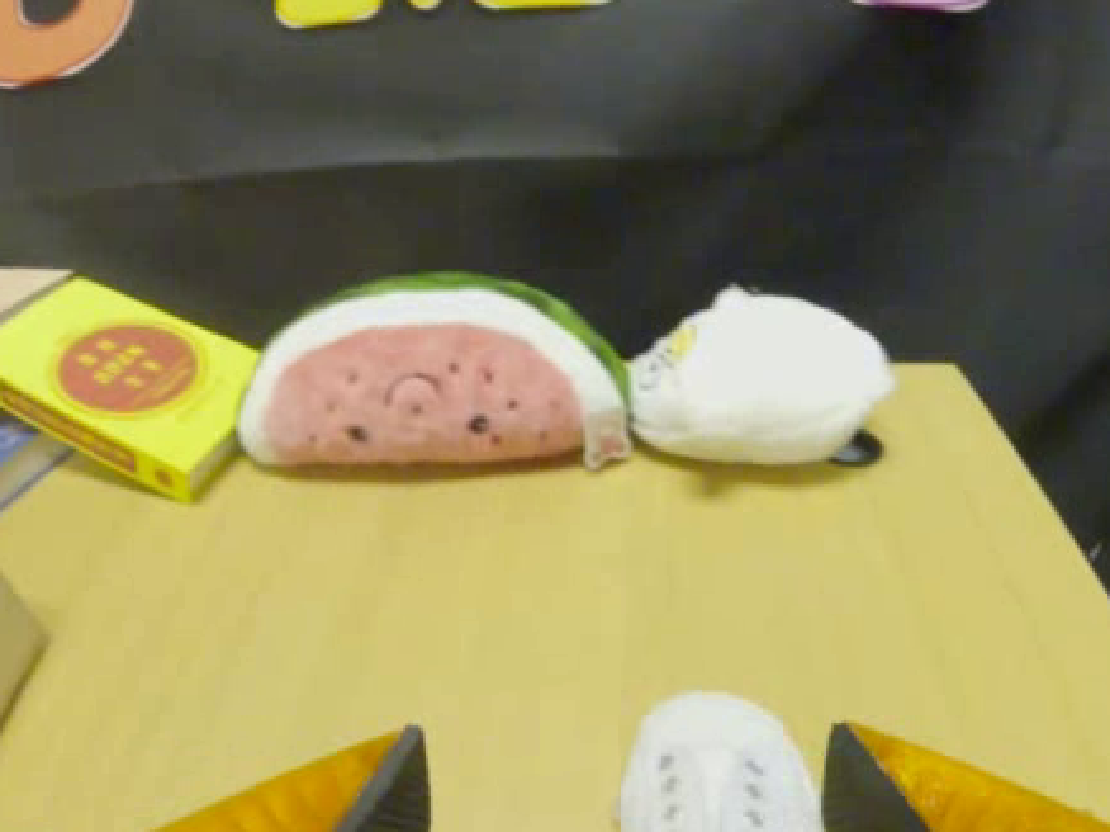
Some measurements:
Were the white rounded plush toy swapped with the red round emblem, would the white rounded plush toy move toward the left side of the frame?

yes

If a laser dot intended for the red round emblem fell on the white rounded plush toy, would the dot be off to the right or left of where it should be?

right

